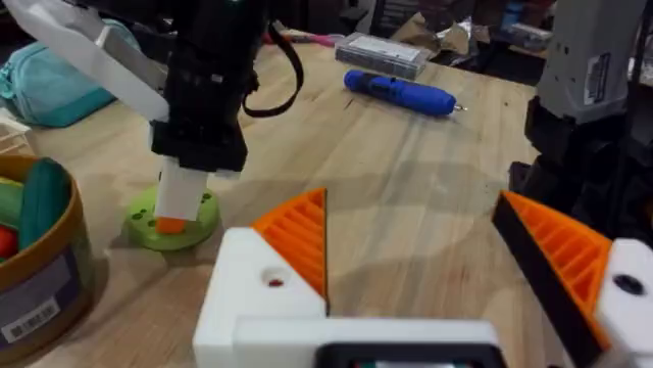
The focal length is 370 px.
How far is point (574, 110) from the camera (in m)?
0.345
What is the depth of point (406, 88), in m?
0.657
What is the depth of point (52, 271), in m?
0.244
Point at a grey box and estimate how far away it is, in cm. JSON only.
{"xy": [383, 53], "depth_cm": 79.8}
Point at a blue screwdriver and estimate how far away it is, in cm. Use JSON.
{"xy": [400, 93], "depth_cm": 65.9}
